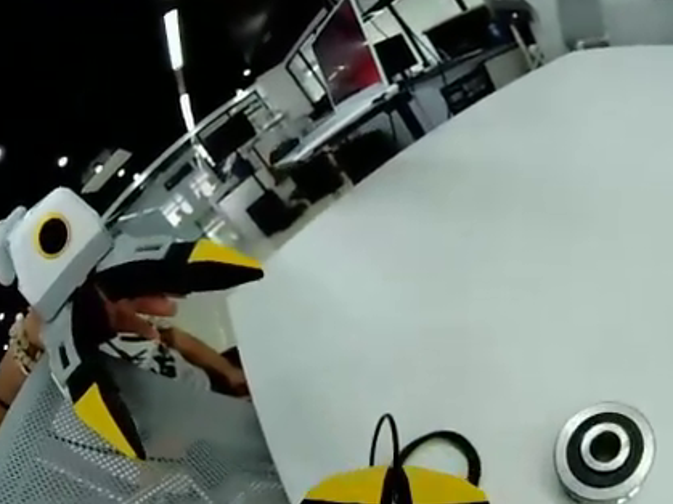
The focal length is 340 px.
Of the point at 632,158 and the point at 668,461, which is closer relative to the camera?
the point at 668,461

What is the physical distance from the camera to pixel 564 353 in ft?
0.451

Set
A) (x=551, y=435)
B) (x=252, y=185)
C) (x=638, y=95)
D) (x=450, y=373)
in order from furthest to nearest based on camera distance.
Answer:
1. (x=252, y=185)
2. (x=638, y=95)
3. (x=450, y=373)
4. (x=551, y=435)

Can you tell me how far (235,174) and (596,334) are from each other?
3.981 metres

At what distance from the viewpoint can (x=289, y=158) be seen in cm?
71.4

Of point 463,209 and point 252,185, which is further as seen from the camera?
point 252,185

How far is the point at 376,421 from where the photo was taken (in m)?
0.179

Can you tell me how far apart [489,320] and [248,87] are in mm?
5546

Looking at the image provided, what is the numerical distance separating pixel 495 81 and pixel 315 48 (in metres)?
1.604

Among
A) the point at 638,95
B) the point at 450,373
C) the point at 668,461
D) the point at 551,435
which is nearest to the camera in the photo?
the point at 668,461

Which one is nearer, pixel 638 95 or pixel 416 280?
pixel 416 280

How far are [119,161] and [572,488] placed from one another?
5.121 metres

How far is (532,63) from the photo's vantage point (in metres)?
1.792

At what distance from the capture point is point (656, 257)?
13.6cm

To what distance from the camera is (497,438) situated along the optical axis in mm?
127

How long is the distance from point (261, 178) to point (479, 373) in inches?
156.77

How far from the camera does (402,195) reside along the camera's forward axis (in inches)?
17.28

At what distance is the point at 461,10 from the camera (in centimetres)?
261.2

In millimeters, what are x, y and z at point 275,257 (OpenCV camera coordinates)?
(-100, 8, 550)

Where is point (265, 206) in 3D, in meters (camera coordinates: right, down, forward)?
(-0.805, -0.523, 3.778)

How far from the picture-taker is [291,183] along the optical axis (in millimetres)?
4024

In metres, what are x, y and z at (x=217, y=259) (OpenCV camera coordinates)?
(-0.070, 0.003, 0.192)

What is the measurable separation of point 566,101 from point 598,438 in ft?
1.729
